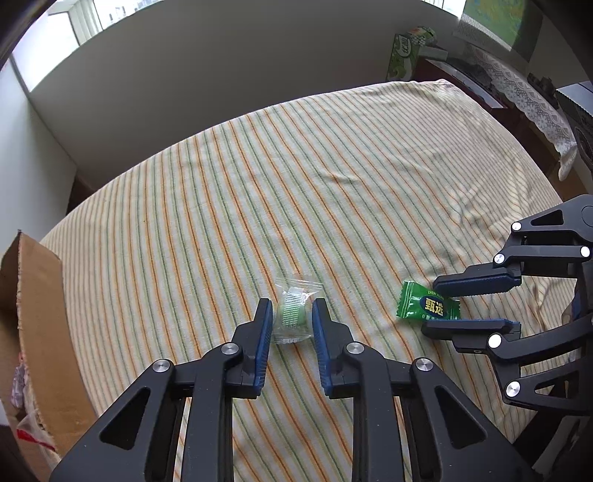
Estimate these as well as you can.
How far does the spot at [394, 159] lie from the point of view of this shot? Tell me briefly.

The camera is separated from the spot at [394, 159] by 6.8 inches.

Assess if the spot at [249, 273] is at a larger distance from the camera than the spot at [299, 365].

Yep.

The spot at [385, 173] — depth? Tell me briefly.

The distance between the lens and the spot at [385, 173] is 6.5 inches.

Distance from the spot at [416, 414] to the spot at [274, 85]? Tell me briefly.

Measured point to point, the spot at [274, 85] and the spot at [416, 414] are 28.2 inches apart.

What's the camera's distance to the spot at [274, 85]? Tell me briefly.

In this image, the depth of the spot at [274, 85] is roughly 21.2 inches.

